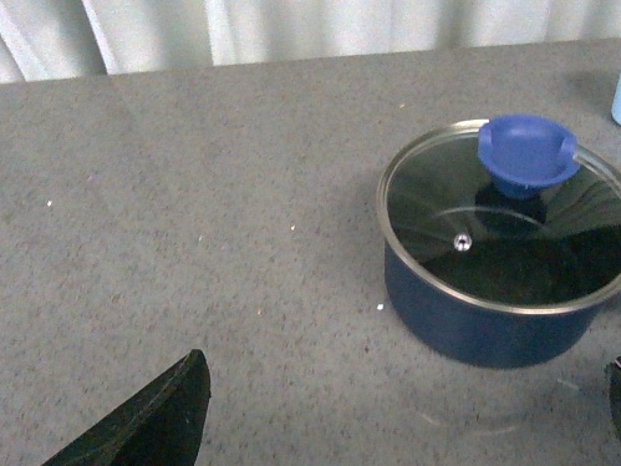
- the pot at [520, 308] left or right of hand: right
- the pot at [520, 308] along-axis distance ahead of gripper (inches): 5.5
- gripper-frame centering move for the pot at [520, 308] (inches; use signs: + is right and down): (3.1, 3.2)
